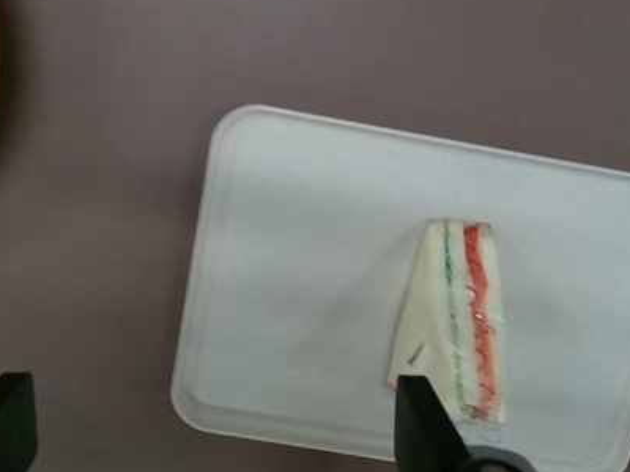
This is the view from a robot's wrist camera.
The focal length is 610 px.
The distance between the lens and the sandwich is 416 millimetres.
